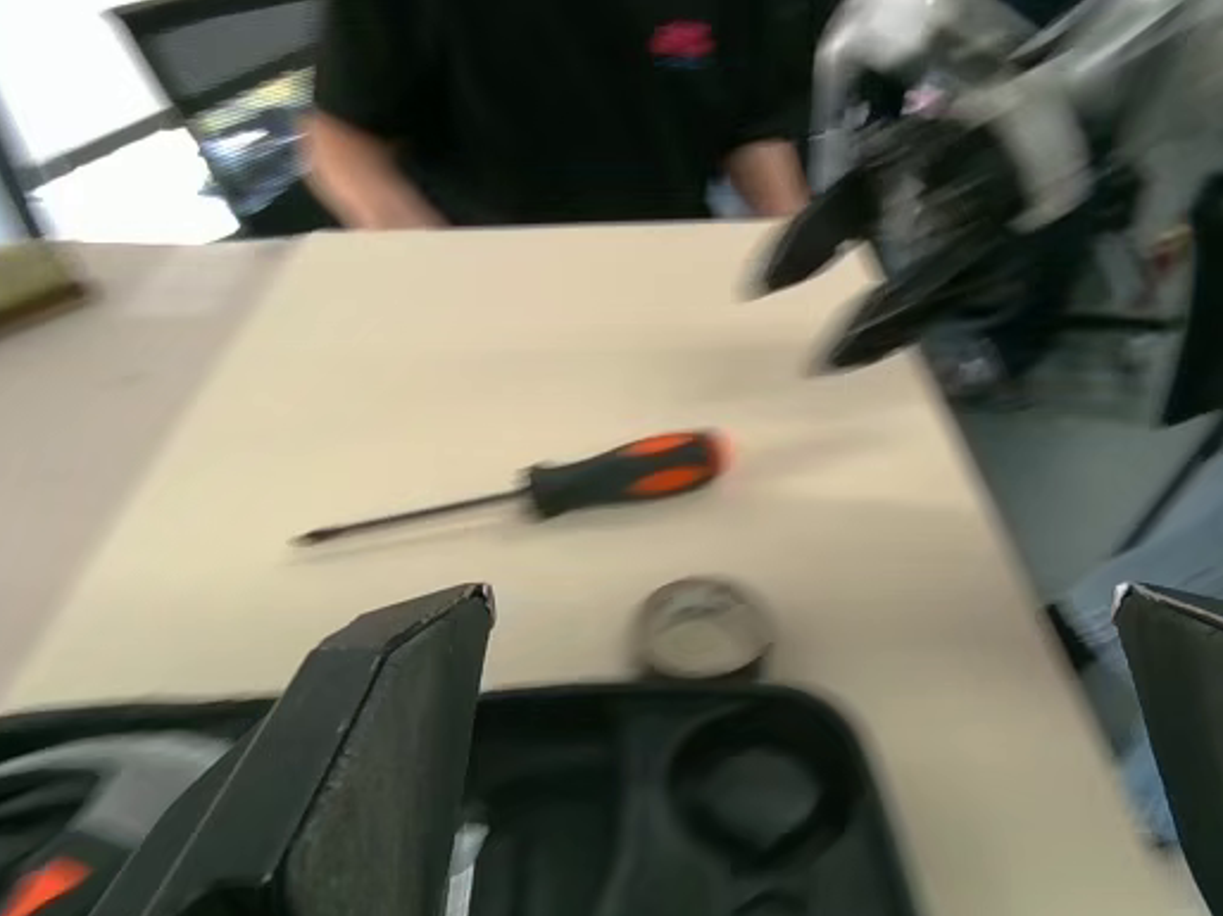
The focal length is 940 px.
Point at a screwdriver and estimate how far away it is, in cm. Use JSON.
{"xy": [669, 465], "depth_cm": 41.1}
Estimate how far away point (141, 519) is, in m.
0.405
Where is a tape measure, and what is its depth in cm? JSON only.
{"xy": [700, 631], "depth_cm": 34.0}
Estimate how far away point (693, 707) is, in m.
0.293
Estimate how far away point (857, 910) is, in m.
0.240
